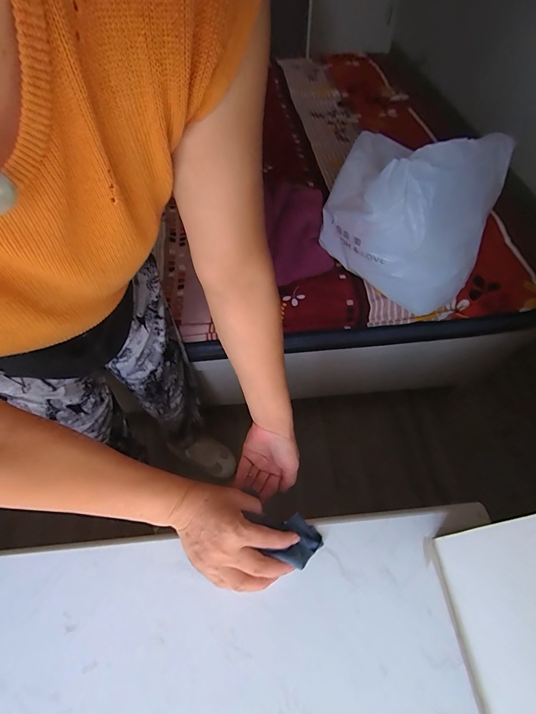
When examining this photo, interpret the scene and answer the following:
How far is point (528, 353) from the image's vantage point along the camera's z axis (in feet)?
3.086

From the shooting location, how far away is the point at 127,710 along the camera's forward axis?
1.097 ft

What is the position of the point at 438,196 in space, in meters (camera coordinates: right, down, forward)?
(0.314, -0.297, 0.624)

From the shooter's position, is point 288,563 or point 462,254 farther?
point 462,254

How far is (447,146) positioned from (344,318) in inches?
14.97

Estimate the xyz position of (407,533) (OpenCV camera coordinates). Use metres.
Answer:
(0.170, 0.216, 0.414)

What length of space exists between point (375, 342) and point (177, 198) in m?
0.670

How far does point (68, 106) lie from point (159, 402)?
27.84 inches

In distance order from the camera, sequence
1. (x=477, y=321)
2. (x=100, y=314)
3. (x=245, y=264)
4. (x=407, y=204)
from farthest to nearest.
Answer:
(x=477, y=321), (x=407, y=204), (x=100, y=314), (x=245, y=264)

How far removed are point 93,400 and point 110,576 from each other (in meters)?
0.341

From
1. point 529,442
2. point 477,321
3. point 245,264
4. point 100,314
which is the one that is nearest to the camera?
point 245,264

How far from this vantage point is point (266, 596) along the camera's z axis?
1.264 ft

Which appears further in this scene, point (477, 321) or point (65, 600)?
point (477, 321)

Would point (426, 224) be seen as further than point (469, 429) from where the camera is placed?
No

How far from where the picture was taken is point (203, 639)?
0.365m

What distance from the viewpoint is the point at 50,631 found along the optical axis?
37.2 cm

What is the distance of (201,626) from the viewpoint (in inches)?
14.62

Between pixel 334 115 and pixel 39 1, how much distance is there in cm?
147.6

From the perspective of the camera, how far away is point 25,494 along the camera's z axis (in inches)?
11.29

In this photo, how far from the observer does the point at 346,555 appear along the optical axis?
40.5 centimetres

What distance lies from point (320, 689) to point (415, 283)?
0.672 metres

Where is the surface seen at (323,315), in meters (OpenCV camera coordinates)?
(0.135, -0.102, 0.830)

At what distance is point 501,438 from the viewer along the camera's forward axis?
1.081 metres
